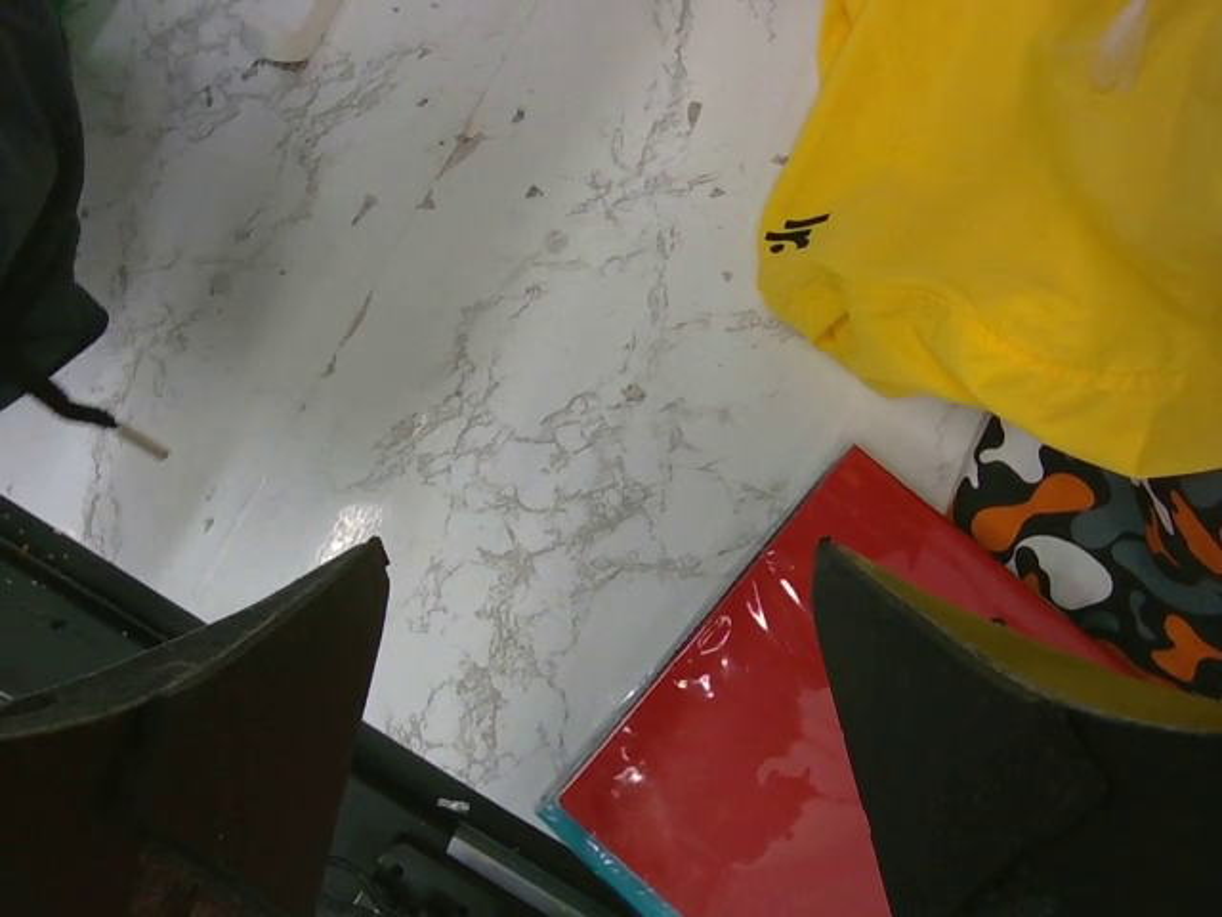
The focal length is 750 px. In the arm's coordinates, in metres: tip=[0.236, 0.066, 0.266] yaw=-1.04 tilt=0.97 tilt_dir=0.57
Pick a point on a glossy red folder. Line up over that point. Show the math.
Glossy red folder: at (718, 793)
Going straight down, the gripper lands at: (629, 548)
Error right in the picture ~ 0.044 m
Error up in the picture ~ -0.121 m
Picture right, in the arm's axes = (cos(yaw), sin(yaw)) = (cos(-1.04), sin(-1.04)) = (0.506, -0.862)
Picture up, in the arm's axes = (-sin(yaw), cos(yaw)) = (0.862, 0.506)
Move = error right * picture right + error up * picture up = 0.044 * (0.506, -0.862) + (-0.121) * (0.862, 0.506) = (-0.082, -0.099) m
Target = tip + move = (0.236, 0.066) + (-0.082, -0.099) = (0.154, -0.033) m
Length of the move = sqrt((-0.082)**2 + (-0.099)**2) = 0.129 m
Lined up already (within 0.02 m)? 0.129 >= 0.02, so no
